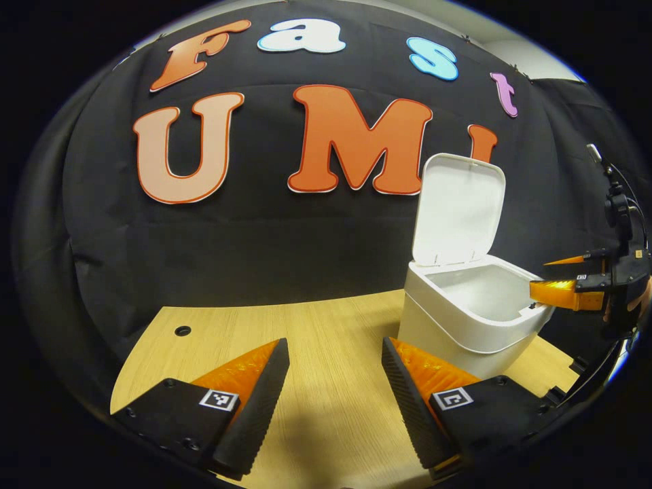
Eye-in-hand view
The surface at <373, 363> is at a depth of 45 cm.
The range from the camera to the surface at <295, 382> is 39 cm.
For the surface at <429, 167> versus the surface at <259, 213>, the deeper object is the surface at <259, 213>.
